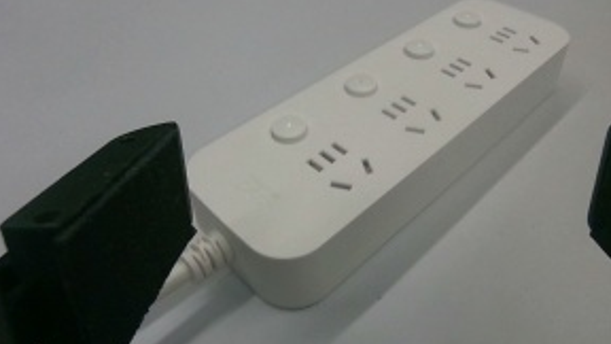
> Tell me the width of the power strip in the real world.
74 millimetres
